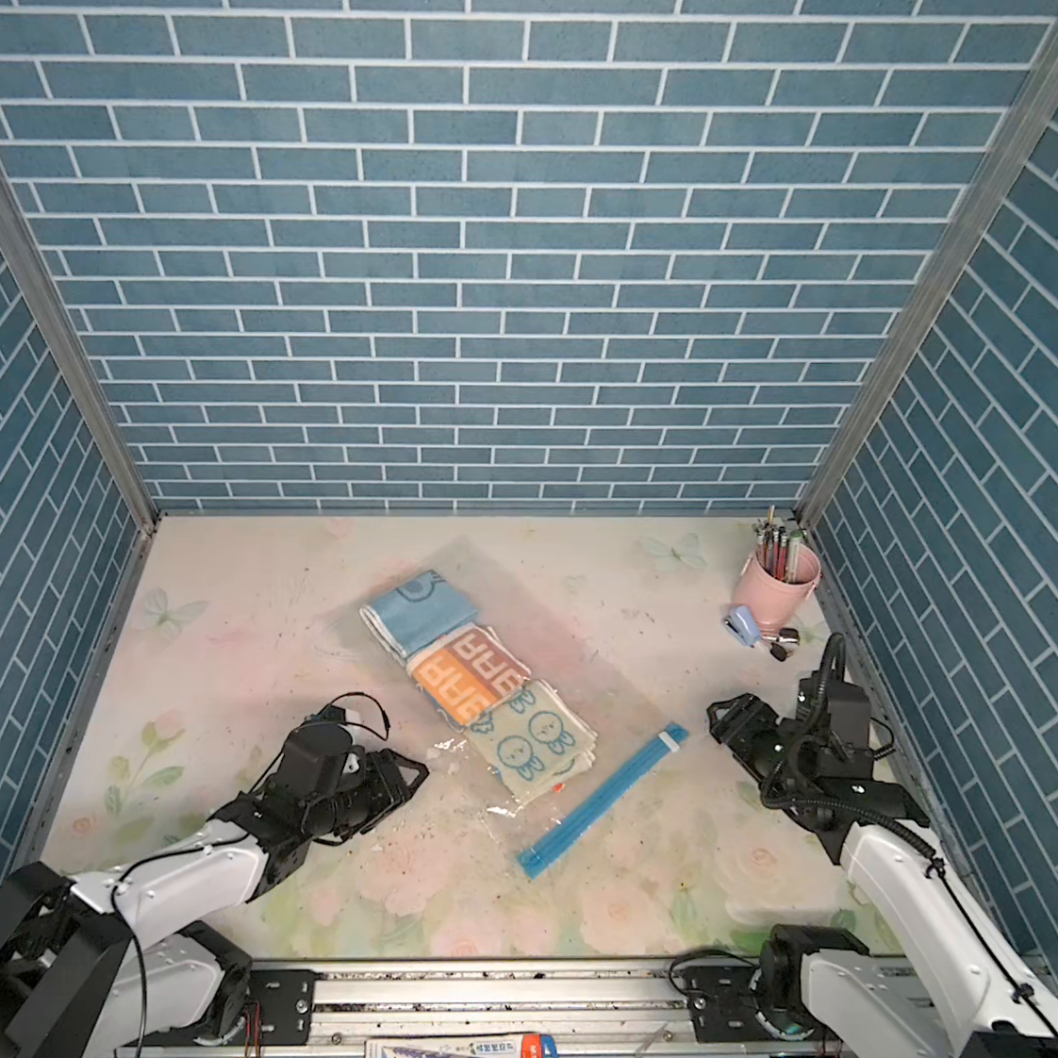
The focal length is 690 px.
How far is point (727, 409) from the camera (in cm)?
110.4
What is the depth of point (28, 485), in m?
0.929
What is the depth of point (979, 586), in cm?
87.5
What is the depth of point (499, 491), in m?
1.240
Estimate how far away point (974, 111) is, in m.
0.798
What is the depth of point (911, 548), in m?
1.006
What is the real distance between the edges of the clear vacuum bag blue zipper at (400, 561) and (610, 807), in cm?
50.3
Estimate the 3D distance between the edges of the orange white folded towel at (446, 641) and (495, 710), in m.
0.122
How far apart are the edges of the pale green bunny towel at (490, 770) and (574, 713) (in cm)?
14.2
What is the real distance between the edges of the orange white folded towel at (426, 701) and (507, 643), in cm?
14.6
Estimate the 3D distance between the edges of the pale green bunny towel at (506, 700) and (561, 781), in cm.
12.8
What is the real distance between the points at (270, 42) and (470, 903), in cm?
98.6
